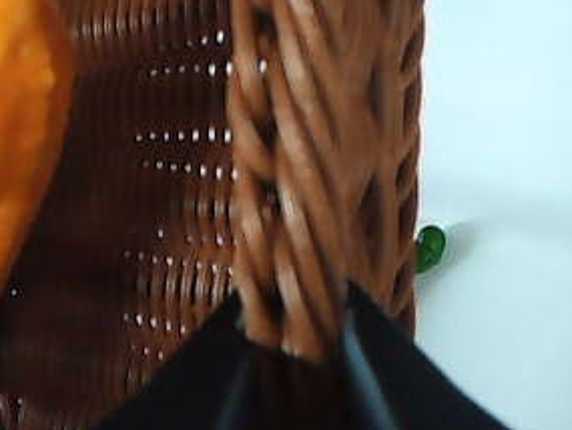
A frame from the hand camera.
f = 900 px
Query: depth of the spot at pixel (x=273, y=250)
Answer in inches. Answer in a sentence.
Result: The spot at pixel (x=273, y=250) lies at roughly 4.4in from the camera.
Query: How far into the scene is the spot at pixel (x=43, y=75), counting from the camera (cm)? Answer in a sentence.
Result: The distance between the lens and the spot at pixel (x=43, y=75) is 18.3cm.
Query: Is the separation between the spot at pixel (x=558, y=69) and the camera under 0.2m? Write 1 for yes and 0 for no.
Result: 0
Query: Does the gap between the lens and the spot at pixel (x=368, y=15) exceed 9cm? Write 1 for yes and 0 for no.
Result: 1
